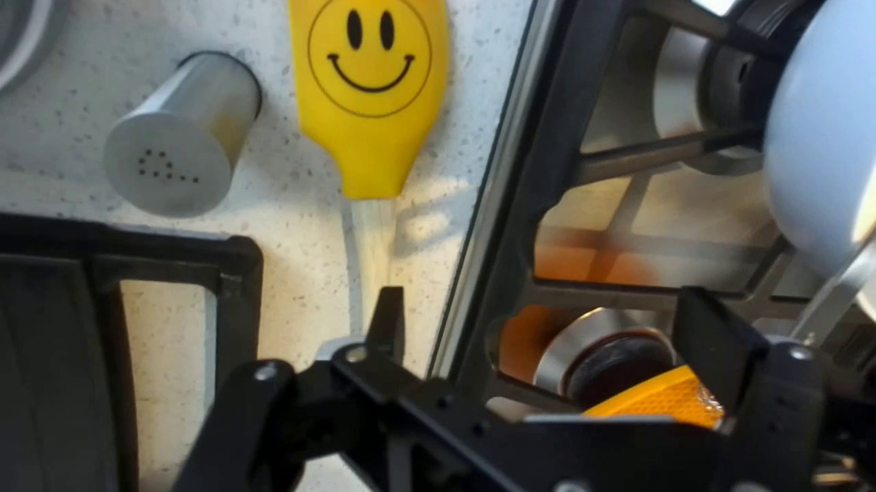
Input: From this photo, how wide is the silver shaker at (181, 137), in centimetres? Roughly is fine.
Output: 3
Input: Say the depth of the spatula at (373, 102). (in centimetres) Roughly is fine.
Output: 21
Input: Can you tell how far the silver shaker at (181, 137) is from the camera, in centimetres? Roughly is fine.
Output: 14
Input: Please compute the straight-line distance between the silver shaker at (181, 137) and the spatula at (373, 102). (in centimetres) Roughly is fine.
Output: 9
